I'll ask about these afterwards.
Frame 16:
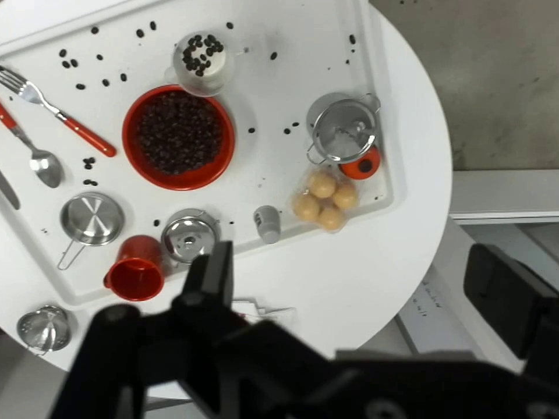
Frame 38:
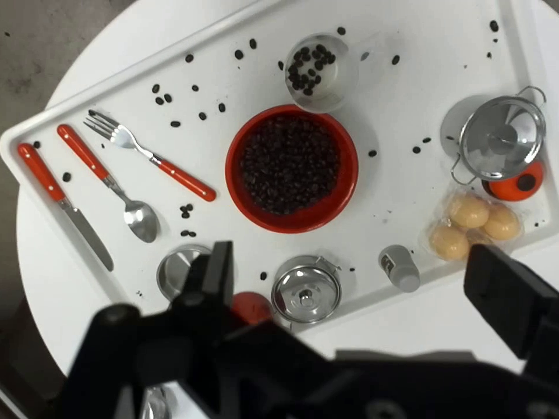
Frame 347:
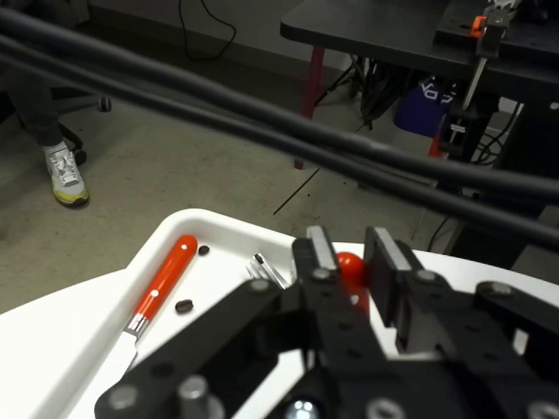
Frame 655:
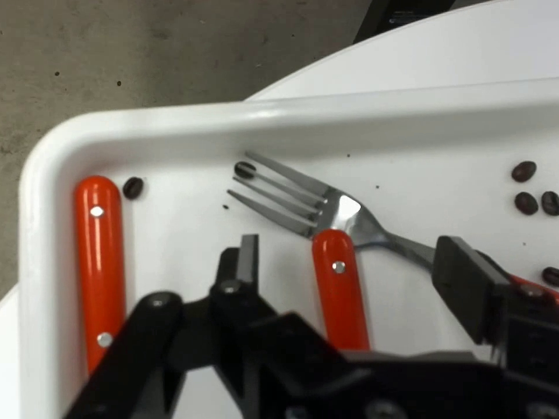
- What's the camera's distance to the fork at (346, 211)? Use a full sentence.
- From the lens, the fork at (346, 211) is about 18.7 centimeters away.
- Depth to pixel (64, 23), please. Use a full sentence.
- From where the picture was taken, pixel (64, 23) is about 99.6 centimeters away.
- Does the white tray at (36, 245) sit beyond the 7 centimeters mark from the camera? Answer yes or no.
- Yes.
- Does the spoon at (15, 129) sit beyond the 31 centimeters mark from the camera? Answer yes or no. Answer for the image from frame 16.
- Yes.
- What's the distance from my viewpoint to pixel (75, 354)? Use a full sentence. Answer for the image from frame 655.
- Pixel (75, 354) sits 15.3 centimeters from the camera.
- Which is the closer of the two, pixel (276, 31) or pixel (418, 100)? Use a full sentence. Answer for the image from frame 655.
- Comparing pixel (276, 31) with pixel (418, 100), the nearer to the camera is pixel (418, 100).
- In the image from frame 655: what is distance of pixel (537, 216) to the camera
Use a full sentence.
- Looking through the camera, pixel (537, 216) is about 19.9 centimeters away.
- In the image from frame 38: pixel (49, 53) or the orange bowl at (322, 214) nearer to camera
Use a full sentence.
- For pixel (49, 53) versus the orange bowl at (322, 214), closer to the camera is the orange bowl at (322, 214).
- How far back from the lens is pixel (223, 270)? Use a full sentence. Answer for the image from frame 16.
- The camera depth at pixel (223, 270) is 13.0 centimeters.
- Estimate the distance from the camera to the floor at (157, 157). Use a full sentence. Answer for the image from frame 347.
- From the lens, the floor at (157, 157) is about 173.1 centimeters away.
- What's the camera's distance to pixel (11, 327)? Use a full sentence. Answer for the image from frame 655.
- The distance from the camera to pixel (11, 327) comes out to 15.9 centimeters.
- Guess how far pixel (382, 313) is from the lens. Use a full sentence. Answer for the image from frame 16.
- From the lens, pixel (382, 313) is about 88.2 centimeters away.
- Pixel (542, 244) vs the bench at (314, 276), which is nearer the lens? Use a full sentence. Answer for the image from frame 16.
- Between pixel (542, 244) and the bench at (314, 276), the one closer to the camera is the bench at (314, 276).
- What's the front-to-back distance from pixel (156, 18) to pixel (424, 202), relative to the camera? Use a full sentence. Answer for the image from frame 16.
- Pixel (424, 202) sits deeper in the scene than pixel (156, 18), by 17.8 centimeters.
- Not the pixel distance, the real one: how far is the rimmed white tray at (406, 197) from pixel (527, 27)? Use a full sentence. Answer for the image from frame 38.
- As the crow flies, the rimmed white tray at (406, 197) to pixel (527, 27) is 24.0 centimeters.
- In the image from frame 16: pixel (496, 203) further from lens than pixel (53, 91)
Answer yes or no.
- Yes.
